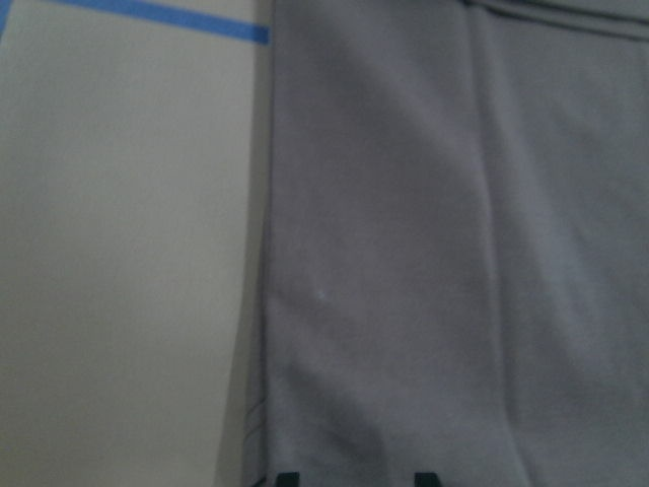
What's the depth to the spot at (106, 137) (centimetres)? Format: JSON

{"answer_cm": 20}

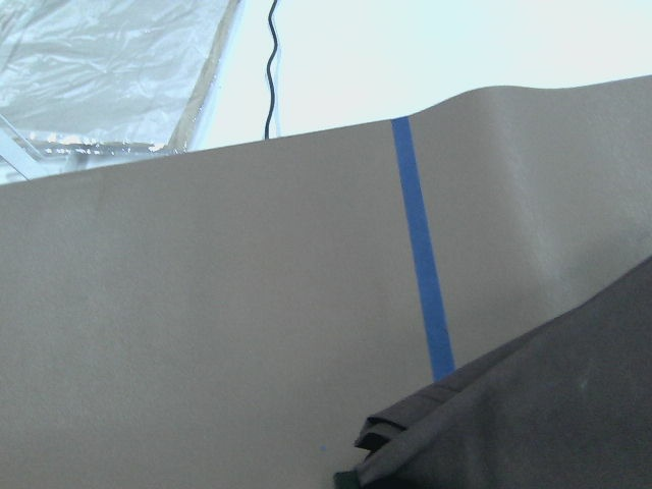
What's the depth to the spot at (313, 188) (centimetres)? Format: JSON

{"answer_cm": 27}

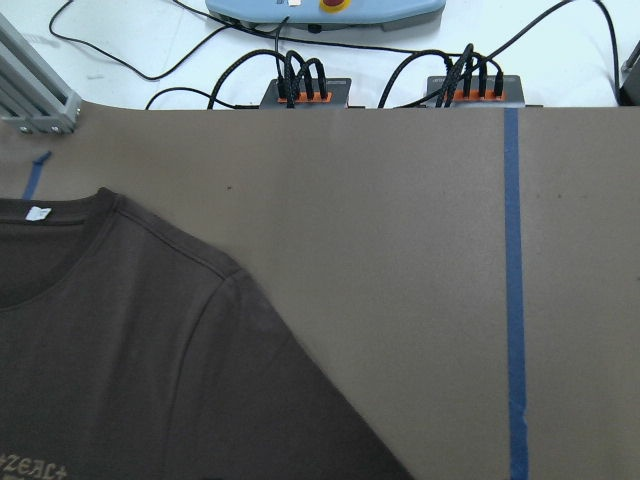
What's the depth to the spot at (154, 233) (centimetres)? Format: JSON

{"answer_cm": 37}

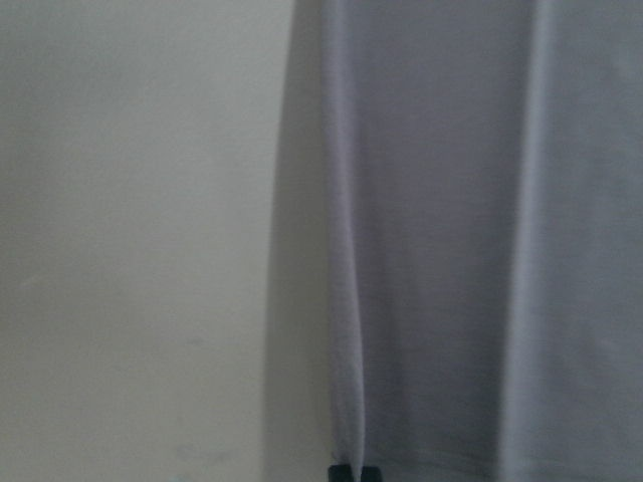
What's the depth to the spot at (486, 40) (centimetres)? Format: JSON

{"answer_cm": 21}

